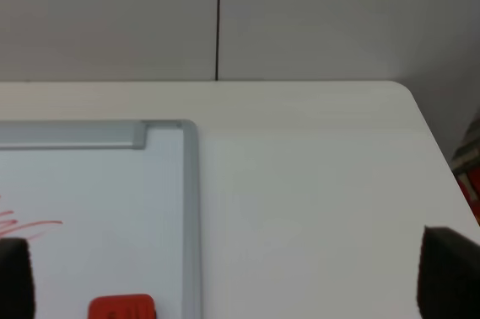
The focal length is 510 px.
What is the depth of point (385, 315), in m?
0.460
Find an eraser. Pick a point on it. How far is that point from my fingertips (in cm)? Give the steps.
Where the fingertips would meet: pixel (222, 254), depth ≈ 12.0 cm
Eraser: pixel (126, 311), depth ≈ 43.2 cm
Ahead = object depth − fingertip depth = 43.2 − 12.0 = 31.2 cm
Right of the fingertips ≈ -7.3 cm
Down from the fingertips ≈ 12.4 cm
Straight-line distance = √(ahead² + right² + down²) = √(31.2² + (-7.3)² + 12.4²) = 34.4 cm
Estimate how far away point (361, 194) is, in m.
0.561
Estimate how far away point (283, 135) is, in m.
0.624
